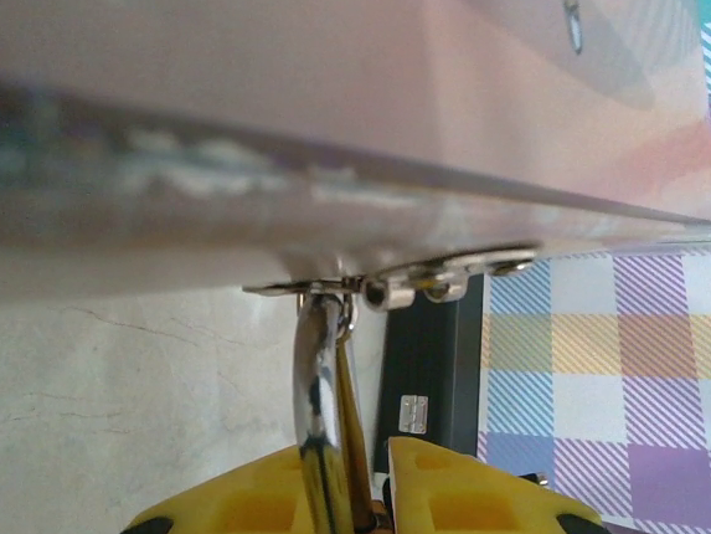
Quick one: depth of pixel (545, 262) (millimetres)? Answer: 748 millimetres
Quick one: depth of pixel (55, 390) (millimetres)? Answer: 145 millimetres
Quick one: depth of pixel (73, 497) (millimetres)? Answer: 149 millimetres
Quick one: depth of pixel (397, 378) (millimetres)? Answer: 445 millimetres
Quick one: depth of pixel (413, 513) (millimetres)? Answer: 63 millimetres
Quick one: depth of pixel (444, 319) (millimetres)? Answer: 451 millimetres
